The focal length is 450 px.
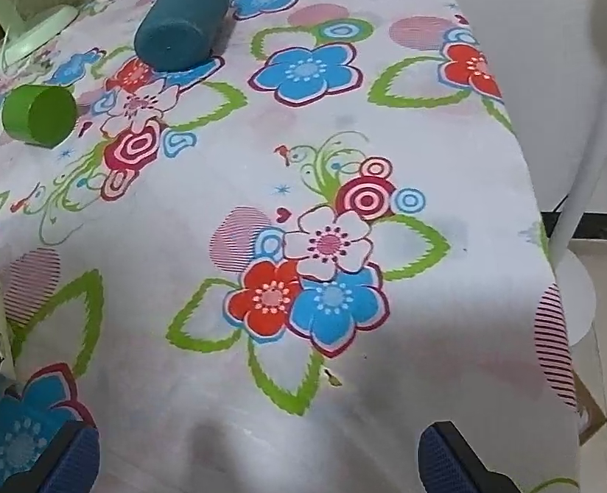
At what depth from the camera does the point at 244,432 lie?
161 millimetres

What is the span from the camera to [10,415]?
18.2 centimetres

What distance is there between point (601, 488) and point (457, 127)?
87.9 cm

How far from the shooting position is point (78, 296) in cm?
22.0

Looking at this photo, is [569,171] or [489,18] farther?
[569,171]

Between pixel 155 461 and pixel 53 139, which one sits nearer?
pixel 155 461

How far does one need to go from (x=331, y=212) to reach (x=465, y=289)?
2.96 inches

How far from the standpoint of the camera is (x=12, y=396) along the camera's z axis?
7.43 inches

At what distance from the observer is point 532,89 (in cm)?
70.3

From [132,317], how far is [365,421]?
12.0 centimetres

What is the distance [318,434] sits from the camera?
15.6 centimetres

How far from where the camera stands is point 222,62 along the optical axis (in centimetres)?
34.4

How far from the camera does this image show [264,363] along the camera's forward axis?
7.01 inches

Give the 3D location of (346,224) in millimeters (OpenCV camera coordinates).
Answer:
(20, -11, 215)

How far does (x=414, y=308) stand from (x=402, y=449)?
0.191 ft

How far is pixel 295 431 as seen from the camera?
15.8cm

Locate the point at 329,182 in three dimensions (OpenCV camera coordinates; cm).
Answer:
(1.4, -3.3, 23.4)

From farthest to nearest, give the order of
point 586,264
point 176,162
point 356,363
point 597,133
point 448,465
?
point 586,264
point 597,133
point 176,162
point 356,363
point 448,465

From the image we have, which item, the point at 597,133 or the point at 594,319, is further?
the point at 594,319

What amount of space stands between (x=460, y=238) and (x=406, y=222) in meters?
0.026

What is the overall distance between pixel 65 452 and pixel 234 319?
0.365ft

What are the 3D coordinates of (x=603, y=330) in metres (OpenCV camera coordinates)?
(0.711, 0.167, 0.883)

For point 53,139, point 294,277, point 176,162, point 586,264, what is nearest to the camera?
point 294,277
